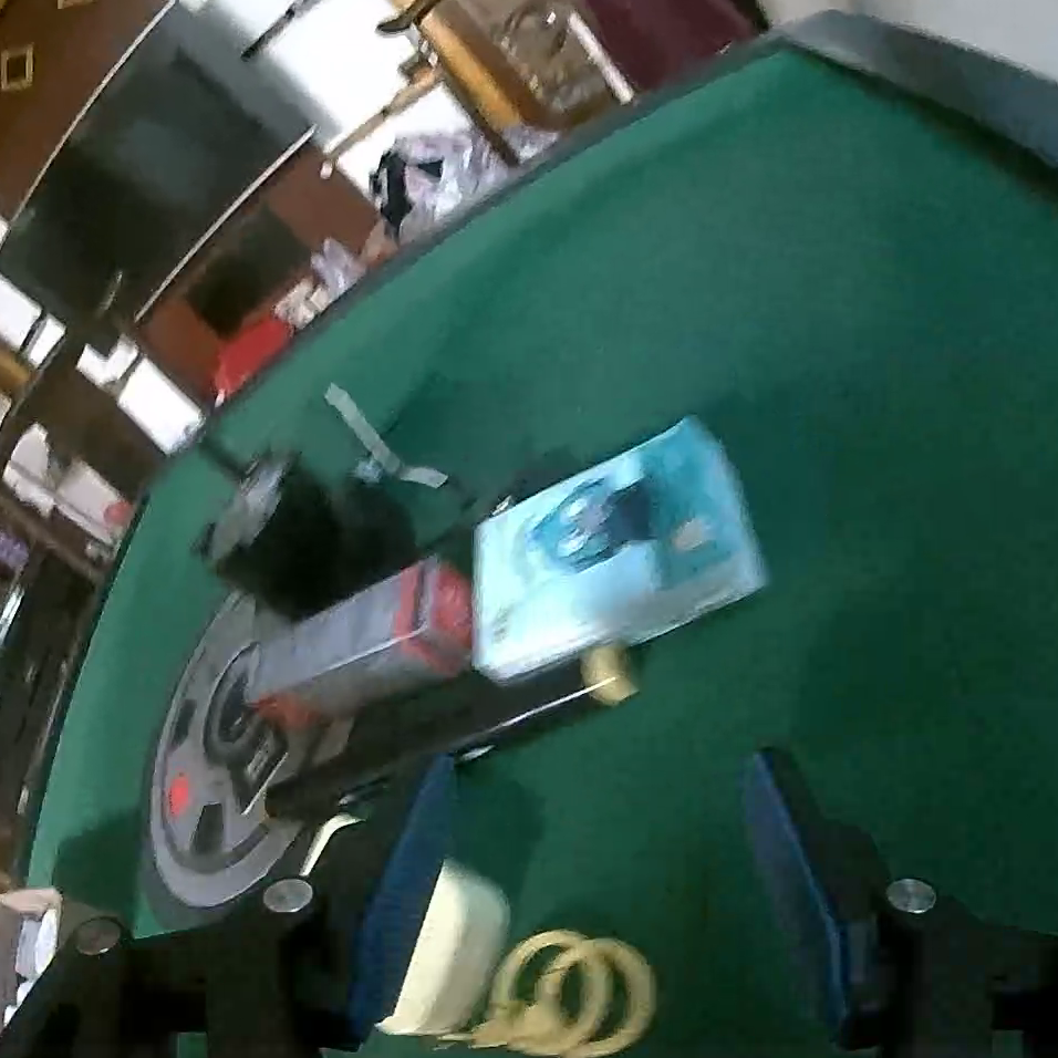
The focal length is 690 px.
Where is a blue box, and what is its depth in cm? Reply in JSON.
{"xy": [621, 555], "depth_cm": 17.3}
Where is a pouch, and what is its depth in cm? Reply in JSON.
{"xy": [455, 947], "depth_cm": 14.3}
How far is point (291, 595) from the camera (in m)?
0.26
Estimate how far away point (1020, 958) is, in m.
0.06
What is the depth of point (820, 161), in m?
0.26
